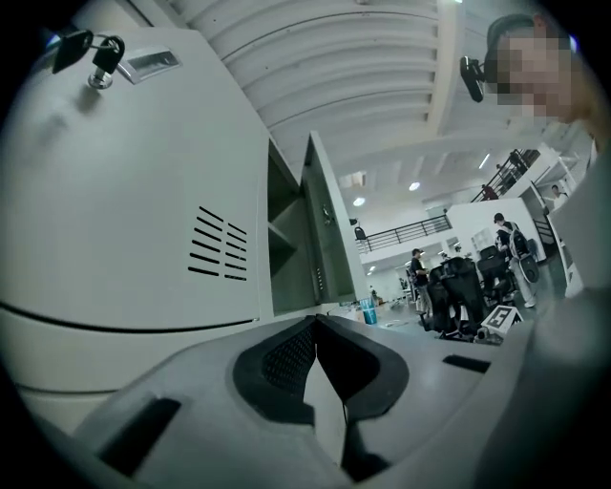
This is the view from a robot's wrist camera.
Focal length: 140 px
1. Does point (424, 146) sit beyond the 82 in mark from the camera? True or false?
False.
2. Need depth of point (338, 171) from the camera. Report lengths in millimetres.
Somewhere near 1489 mm.
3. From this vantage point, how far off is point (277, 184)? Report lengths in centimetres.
Point (277, 184) sits about 50.5 cm away.
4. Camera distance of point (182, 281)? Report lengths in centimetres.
8.1 cm.
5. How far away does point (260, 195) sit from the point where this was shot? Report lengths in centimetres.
Somewhere near 22.3 cm.
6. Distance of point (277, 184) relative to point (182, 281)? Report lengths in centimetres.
Roughly 49.2 cm in a straight line.
